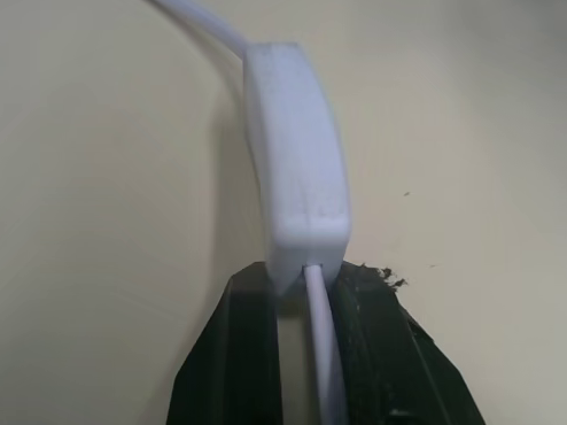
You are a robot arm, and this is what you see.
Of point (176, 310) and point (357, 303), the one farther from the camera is point (176, 310).
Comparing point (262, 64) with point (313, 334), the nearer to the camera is point (313, 334).
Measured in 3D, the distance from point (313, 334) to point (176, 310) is 4 centimetres.
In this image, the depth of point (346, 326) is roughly 7 centimetres.
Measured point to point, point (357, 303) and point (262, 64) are 6 centimetres apart.
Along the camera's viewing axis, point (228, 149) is 12 centimetres out.
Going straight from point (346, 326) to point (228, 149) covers 7 centimetres.
